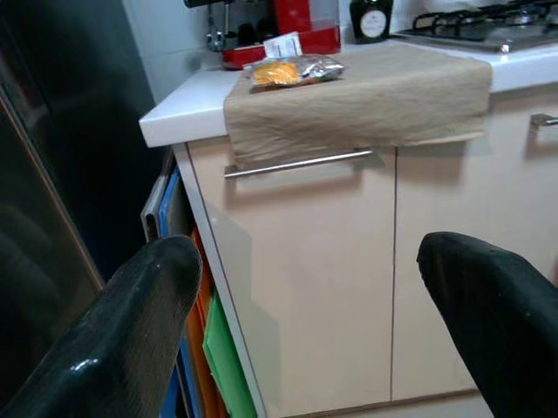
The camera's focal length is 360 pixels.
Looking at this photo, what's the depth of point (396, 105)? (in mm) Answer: Roughly 443 mm from the viewpoint.
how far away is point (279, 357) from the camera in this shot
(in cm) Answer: About 72.1 cm from the camera.
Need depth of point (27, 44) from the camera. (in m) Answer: Somewhere near 0.421 m.
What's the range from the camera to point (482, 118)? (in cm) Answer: Maybe 45.0 cm.
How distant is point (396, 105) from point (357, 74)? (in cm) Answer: roughly 7.7 cm
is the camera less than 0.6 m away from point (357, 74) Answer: Yes
